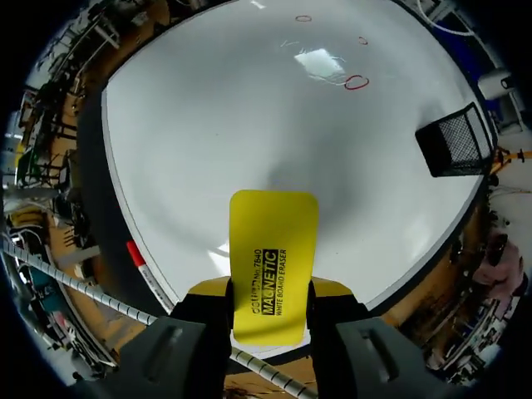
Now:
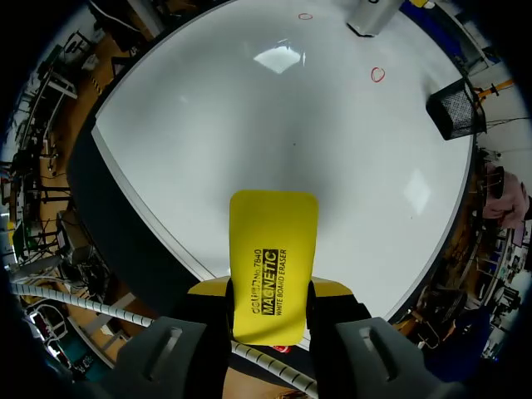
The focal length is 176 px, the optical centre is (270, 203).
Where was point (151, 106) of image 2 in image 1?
[141, 85]
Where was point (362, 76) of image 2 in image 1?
[332, 80]
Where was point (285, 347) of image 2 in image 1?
hidden
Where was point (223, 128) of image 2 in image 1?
[175, 113]
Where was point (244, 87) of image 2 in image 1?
[204, 80]
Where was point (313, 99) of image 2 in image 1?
[258, 96]
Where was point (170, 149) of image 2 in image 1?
[140, 123]
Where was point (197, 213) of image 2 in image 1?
[139, 176]
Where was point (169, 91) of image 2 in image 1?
[157, 75]
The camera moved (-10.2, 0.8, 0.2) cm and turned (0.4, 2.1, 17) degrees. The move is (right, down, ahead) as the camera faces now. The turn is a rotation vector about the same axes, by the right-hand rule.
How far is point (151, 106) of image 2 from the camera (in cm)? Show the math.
Match in image 1: (141, 85)
Lens distortion: too large to triangulate
Estimated depth ≈ 16.3 cm
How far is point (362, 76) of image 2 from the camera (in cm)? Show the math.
Match in image 1: (332, 80)
Lens distortion: too large to triangulate
Estimated depth ≈ 16.7 cm
